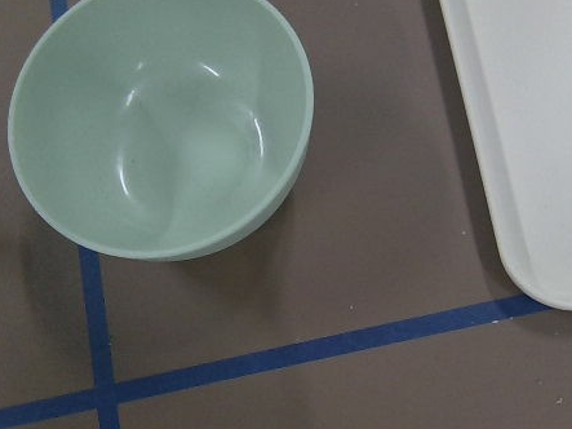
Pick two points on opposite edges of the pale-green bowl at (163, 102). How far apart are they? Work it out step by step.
Physical size ~ 13.4 cm
Edge pixels: (9, 121), (311, 121)
Size in the image = 311 - 9 = 302 px
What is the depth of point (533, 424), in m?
0.271
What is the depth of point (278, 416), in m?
0.283
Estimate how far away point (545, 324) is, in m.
0.279
